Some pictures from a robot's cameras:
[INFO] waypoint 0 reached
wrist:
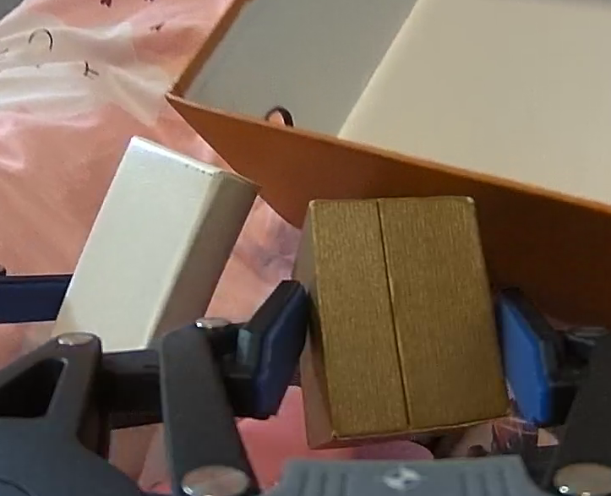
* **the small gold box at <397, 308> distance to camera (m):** 0.13
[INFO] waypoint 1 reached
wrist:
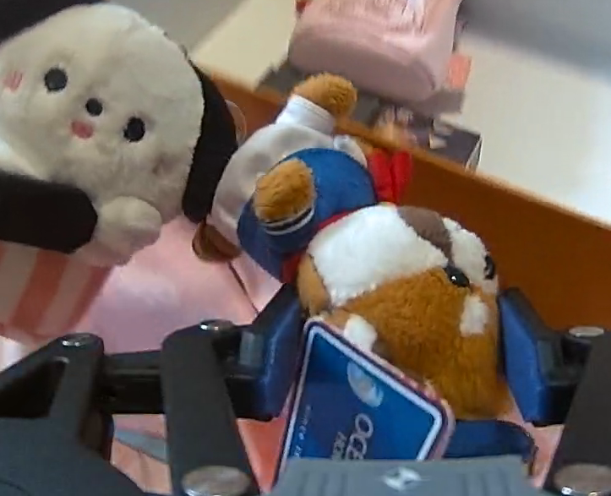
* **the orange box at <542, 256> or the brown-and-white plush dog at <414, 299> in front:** brown-and-white plush dog
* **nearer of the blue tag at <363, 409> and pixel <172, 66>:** blue tag at <363, 409>
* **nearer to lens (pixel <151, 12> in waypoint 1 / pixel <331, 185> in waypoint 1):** pixel <331, 185> in waypoint 1
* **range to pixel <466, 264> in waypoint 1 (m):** 0.12
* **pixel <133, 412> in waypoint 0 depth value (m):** 0.10
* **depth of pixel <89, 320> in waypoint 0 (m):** 0.21
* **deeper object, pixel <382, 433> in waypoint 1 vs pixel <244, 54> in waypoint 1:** pixel <244, 54> in waypoint 1
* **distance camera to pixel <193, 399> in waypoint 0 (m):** 0.08
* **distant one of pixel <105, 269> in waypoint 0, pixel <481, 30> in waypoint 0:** pixel <481, 30> in waypoint 0
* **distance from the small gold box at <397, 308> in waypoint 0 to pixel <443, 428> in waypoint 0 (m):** 0.03
